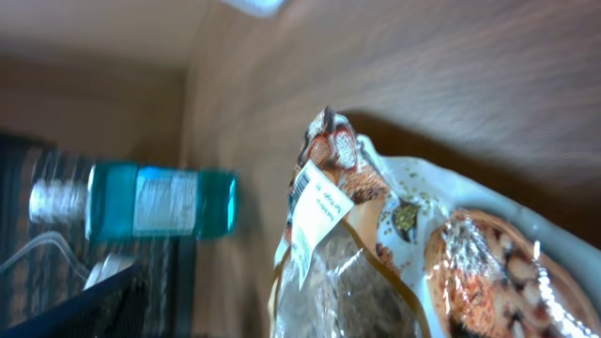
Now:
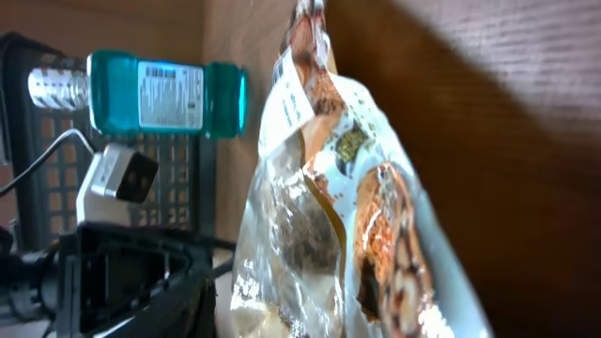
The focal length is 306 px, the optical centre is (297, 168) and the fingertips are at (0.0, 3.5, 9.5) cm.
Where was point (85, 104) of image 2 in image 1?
[83, 212]
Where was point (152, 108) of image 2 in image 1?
[148, 213]
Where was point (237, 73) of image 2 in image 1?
[227, 177]
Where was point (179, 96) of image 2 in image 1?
[174, 200]
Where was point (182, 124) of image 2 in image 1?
[175, 226]
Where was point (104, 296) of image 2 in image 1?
out of view
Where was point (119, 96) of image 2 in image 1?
[115, 203]
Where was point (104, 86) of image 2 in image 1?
[103, 195]
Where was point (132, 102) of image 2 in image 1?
[128, 208]
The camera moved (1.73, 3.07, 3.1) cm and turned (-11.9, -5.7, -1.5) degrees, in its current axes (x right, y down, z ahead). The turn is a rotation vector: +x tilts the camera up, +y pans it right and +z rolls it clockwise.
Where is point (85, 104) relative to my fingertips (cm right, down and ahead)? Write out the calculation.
In image 1: (83, 212)
Lens distortion: small
Corrected for the turn = (83, 212) rotated by (11.9, 5.7, 1.5) degrees = (126, 142)
Shift in x = 126 - 85 = 41 px
Pixels from centre = 126 - 297 = -171 px
Depth = (focal length × move right - pixels from centre × move ahead) / shift = (306 × 1.73 - (-171) × 3.1) / 41 = (529.38 - (-530.1)) / 41 = 1059.48 / 41 = 25.8 cm
Right of the camera ≈ -18.1 cm
Down from the camera ≈ -5.5 cm
Offset = (right, down, depth) - fingertips = (-18.1, -5.5, 25.8) - (0.0, 3.5, 9.5) = (-18.1, -9.0, 16.3) cm
Would closing now pinch that exact spot? no
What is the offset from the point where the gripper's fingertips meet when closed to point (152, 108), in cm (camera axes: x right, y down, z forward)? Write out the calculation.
In image 1: (148, 213)
Lens distortion: small
Corrected for the turn = (148, 213) rotated by (11.9, 5.7, 1.5) degrees = (185, 145)
Shift in y = 145 - 108 = 37 px
Pixels from centre = 145 - 168 = -23 px
Depth = (focal length × move down - pixels from centre × move ahead) / shift = (306 × 3.07 - (-23) × 3.1) / 37 = (939.42 - (-71.3)) / 37 = 1010.72 / 37 = 27.3 cm
Right of the camera ≈ -13.1 cm
Down from the camera ≈ -5.4 cm
Offset = (right, down, depth) - fingertips = (-13.1, -5.4, 27.3) - (0.0, 3.5, 9.5) = (-13.1, -8.9, 17.8) cm
Would closing now pinch that exact spot? no
